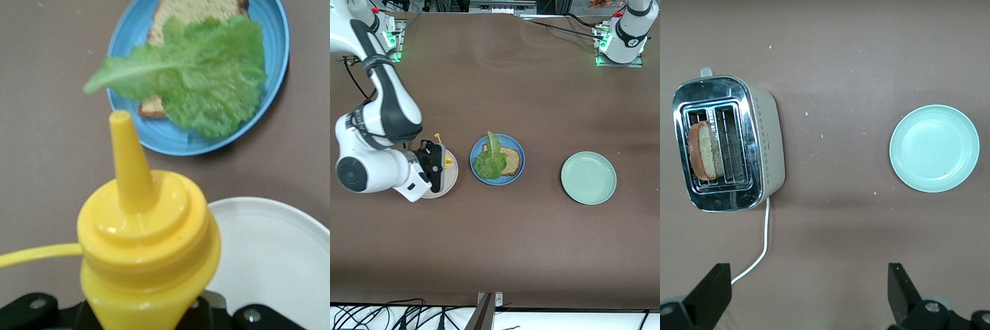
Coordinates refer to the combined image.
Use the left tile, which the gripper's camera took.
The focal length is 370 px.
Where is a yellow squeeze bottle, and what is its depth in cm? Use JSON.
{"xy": [145, 237], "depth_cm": 9.7}
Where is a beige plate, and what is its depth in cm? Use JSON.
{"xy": [296, 274], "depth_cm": 30.6}
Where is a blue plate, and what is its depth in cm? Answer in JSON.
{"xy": [268, 8], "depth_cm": 34.6}
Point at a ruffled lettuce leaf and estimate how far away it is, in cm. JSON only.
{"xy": [192, 74], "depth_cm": 33.8}
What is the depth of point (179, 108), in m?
0.36
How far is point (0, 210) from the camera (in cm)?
47.7
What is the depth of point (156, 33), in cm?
38.6
